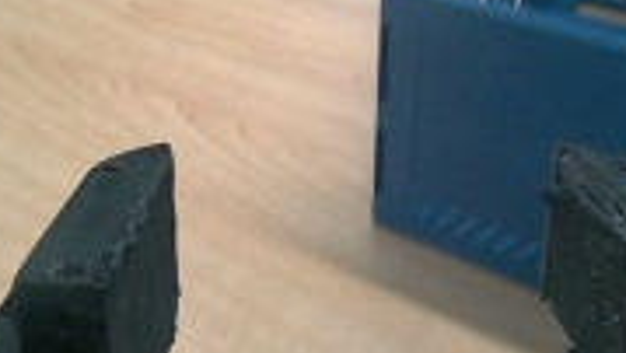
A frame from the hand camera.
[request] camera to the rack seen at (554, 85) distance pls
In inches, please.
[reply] about 7.2 inches
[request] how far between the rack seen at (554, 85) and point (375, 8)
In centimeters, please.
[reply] about 18.5 centimeters
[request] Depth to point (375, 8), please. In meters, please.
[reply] about 0.357 meters
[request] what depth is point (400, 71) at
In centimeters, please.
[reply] about 20.8 centimeters
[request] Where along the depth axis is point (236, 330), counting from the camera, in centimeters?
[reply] about 22.2 centimeters
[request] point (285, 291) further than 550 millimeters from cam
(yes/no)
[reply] no
